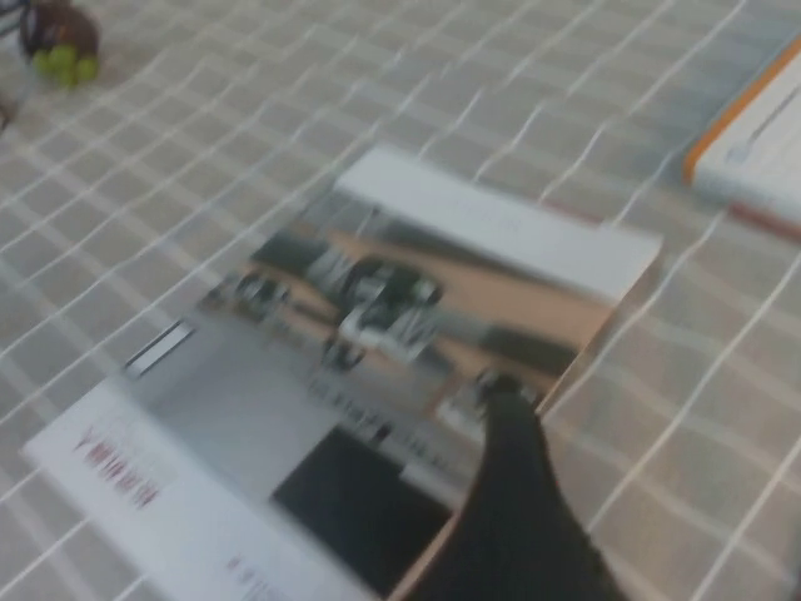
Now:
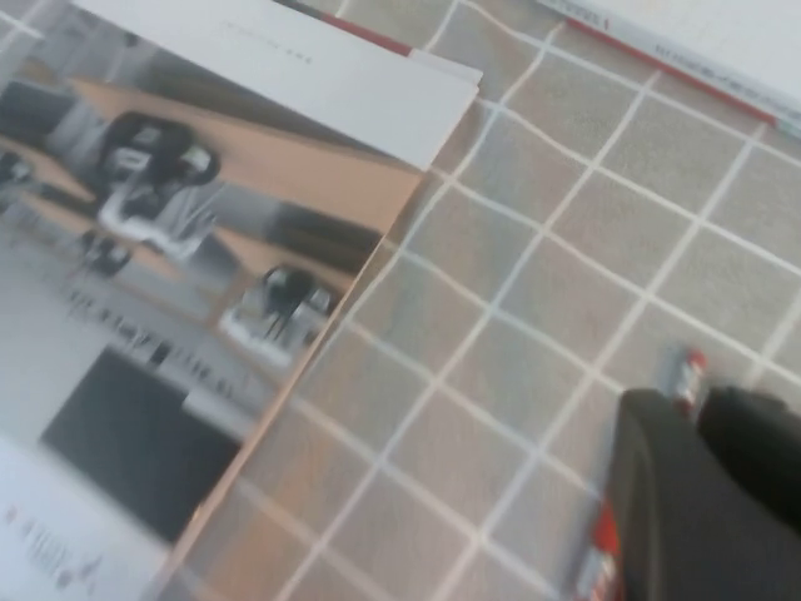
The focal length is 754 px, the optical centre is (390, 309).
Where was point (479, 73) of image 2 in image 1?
[662, 235]
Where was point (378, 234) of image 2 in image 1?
[576, 349]
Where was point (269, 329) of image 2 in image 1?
[480, 419]
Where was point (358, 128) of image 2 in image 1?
[559, 273]
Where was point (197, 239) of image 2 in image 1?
[420, 345]
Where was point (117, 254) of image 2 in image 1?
[352, 355]
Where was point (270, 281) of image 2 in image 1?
[482, 381]
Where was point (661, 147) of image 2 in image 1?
out of view
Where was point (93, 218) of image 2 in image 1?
[335, 327]
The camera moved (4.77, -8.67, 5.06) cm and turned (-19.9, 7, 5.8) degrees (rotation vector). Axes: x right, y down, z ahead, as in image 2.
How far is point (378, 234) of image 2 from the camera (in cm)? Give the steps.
Match in image 1: (576, 349)
Lens distortion: small
With the camera's turn undone = (576, 349) rotated by (19.9, -7, -5.8) degrees = (476, 68)
Shift in y = 68 - 234 = -166 px
Pixels from centre = 68 - 309 = -241 px
Depth = (focal length * move down - pixels from centre * move ahead) / shift = (754 * (-8.67) - (-241) * 5.06) / (-166) = (-6537.18 - (-1219.46)) / (-166) = -5317.72 / (-166) = 32.0 cm
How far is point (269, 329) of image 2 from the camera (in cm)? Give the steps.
Match in image 1: (480, 419)
Lens distortion: small
With the camera's turn undone = (480, 419) rotated by (19.9, -7, -5.8) degrees = (384, 149)
Shift in y = 149 - 329 = -180 px
Pixels from centre = 149 - 309 = -160 px
Depth = (focal length * move down - pixels from centre * move ahead) / shift = (754 * (-8.67) - (-160) * 5.06) / (-180) = (-6537.18 - (-809.6)) / (-180) = -5727.58 / (-180) = 31.8 cm
